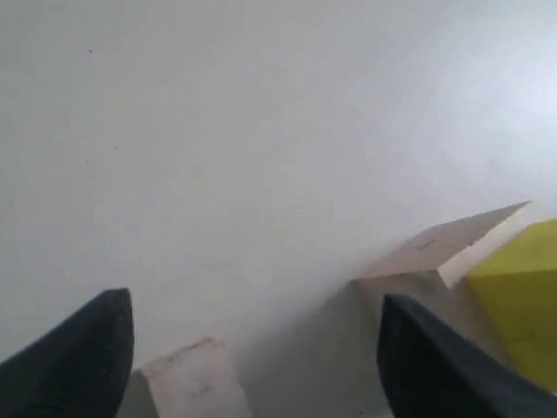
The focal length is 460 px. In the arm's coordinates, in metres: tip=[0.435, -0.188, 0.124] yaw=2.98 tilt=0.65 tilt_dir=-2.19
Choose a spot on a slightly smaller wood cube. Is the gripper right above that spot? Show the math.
Slightly smaller wood cube: at (197, 394)
Where the gripper would land: (176, 313)
Gap right in the image ≈ 0.005 m
Gap up in the image ≈ -0.036 m
Image right, in the arm's axes = (cos(yaw), sin(yaw)) = (cos(2.98), sin(2.98)) = (-0.987, 0.161)
Image up, in the arm's axes = (-sin(yaw), cos(yaw)) = (-0.161, -0.987)
Move = gap right × image right + gap up × image up = 0.005 × (-0.987, 0.161) + (-0.036) × (-0.161, -0.987) = (0.001, 0.036) m
Goal = tip + move = (0.435, -0.188) + (0.001, 0.036) = (0.436, -0.152) m
Length of the move = √(0.001² + 0.036²) = 0.036 m
Lined up (within 0.02 m)? 0.036 ≥ 0.02, so no
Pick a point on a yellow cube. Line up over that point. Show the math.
Yellow cube: at (514, 282)
Where the gripper would land: (176, 313)
Gap right in the image ≈ 0.126 m
Gap up in the image ≈ 0.015 m
Image right, in the arm's axes = (cos(yaw), sin(yaw)) = (cos(2.98), sin(2.98)) = (-0.987, 0.161)
Image up, in the arm's axes = (-sin(yaw), cos(yaw)) = (-0.161, -0.987)
Move = gap right × image right + gap up × image up = 0.126 × (-0.987, 0.161) + 0.015 × (-0.161, -0.987) = (-0.127, 0.005) m
Goal = tip + move = (0.435, -0.188) + (-0.127, 0.005) = (0.308, -0.183) m
Length of the move = √((-0.127)² + 0.005²) = 0.127 m
Lined up already (within 0.02 m)? 0.127 ≥ 0.02, so no
